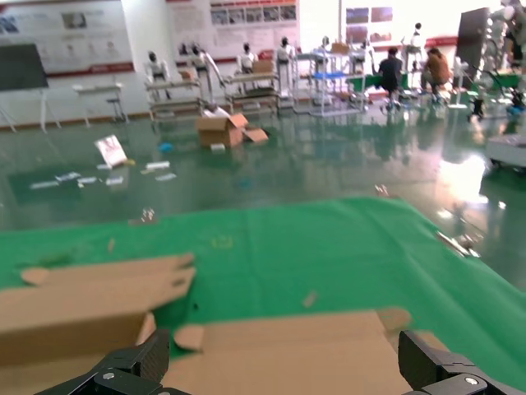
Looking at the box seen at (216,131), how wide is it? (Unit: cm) 34.6cm
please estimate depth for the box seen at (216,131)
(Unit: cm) 433.0cm
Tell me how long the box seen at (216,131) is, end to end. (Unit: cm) 62.1cm
